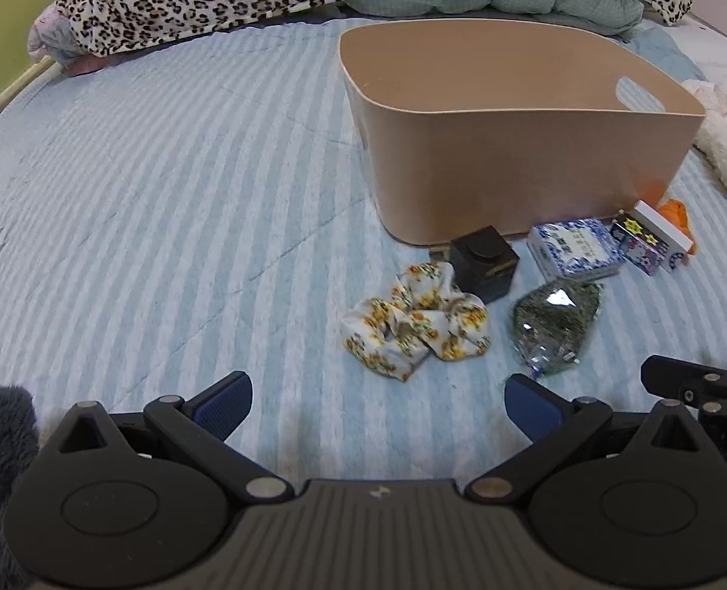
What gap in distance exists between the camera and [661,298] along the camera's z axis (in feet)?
0.765

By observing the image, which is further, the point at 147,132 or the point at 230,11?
the point at 230,11

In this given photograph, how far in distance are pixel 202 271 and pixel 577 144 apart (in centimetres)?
27.2

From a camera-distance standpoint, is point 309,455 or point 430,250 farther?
point 430,250

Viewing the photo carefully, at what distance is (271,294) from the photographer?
25.6 cm

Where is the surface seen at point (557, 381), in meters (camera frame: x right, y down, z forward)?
(0.118, 0.054, 0.210)

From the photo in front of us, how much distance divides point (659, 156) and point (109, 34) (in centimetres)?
93.4

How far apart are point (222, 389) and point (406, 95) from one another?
0.341m

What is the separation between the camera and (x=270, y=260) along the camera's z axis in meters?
0.272

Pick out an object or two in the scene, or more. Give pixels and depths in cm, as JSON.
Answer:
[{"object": "black cube", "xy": [485, 264], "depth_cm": 21.6}, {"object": "blue-white box", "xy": [575, 248], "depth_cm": 23.8}, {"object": "star-printed box", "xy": [637, 243], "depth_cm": 24.0}, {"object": "floral scrunchie", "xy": [416, 324], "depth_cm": 21.1}, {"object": "tan bin", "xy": [524, 164], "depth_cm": 20.9}]

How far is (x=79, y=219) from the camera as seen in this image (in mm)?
312

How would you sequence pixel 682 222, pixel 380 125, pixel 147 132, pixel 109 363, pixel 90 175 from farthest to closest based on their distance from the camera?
pixel 147 132 > pixel 90 175 > pixel 682 222 > pixel 109 363 > pixel 380 125

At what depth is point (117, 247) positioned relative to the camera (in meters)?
0.288

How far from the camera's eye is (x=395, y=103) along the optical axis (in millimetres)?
358

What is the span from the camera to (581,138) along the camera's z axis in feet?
0.631

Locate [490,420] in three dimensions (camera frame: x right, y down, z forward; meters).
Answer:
(0.071, 0.072, 0.201)

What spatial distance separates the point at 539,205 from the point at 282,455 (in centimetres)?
23.0

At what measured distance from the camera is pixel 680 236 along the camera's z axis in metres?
0.228
